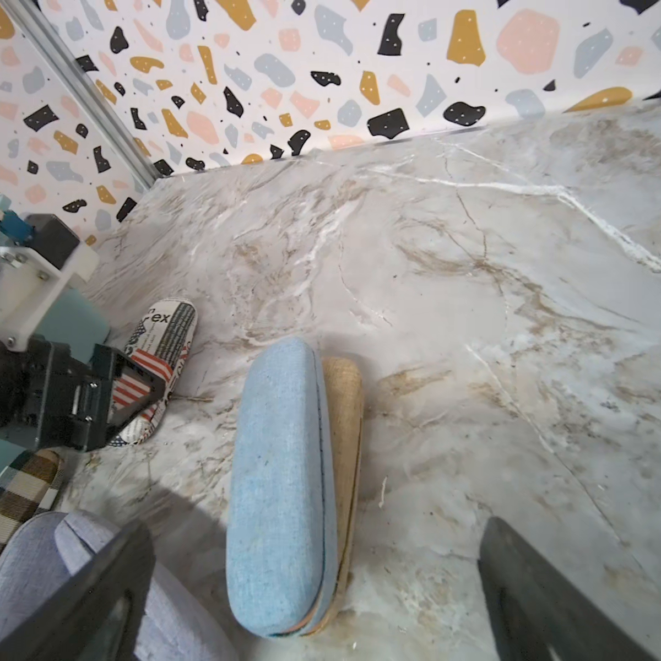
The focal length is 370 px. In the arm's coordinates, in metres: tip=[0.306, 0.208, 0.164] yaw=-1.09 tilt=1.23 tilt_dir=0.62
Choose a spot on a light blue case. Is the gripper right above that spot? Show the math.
Light blue case: pixel (282, 487)
Spot straight below the gripper: (423, 620)
Gap right in the image ≈ -0.053 m
Gap up in the image ≈ 0.048 m
Image right, in the arm's axes = (cos(yaw), sin(yaw)) = (cos(-1.09), sin(-1.09)) = (0.462, -0.887)
Image up, in the arm's axes = (-sin(yaw), cos(yaw)) = (0.887, 0.462)
Move = gap right * image right + gap up * image up = -0.053 * (0.462, -0.887) + 0.048 * (0.887, 0.462) = (0.018, 0.069) m
Target = tip + move = (0.306, 0.208) + (0.018, 0.069) = (0.324, 0.277) m
Distance to move = sqrt(0.018^2 + 0.069^2) = 0.071 m
Lined up (within 0.02 m)? 0.071 >= 0.02, so no
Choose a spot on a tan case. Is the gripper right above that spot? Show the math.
Tan case: pixel (345, 412)
Spot straight below the gripper: (423, 620)
Gap right in the image ≈ -0.026 m
Gap up in the image ≈ 0.103 m
Image right, in the arm's axes = (cos(yaw), sin(yaw)) = (cos(-1.09), sin(-1.09)) = (0.462, -0.887)
Image up, in the arm's axes = (-sin(yaw), cos(yaw)) = (0.887, 0.462)
Move = gap right * image right + gap up * image up = -0.026 * (0.462, -0.887) + 0.103 * (0.887, 0.462) = (0.079, 0.071) m
Target = tip + move = (0.306, 0.208) + (0.079, 0.071) = (0.385, 0.279) m
Distance to move = sqrt(0.079^2 + 0.071^2) = 0.106 m
Lined up (within 0.02 m)? 0.106 >= 0.02, so no
